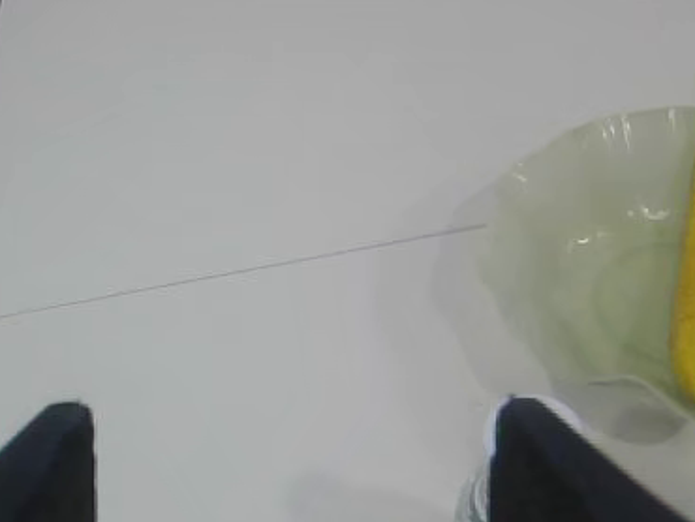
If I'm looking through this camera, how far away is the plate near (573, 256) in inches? 22.0 inches
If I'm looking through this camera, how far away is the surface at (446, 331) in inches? 21.7 inches
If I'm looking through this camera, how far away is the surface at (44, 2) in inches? 35.5 inches
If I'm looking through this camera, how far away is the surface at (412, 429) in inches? 20.0 inches
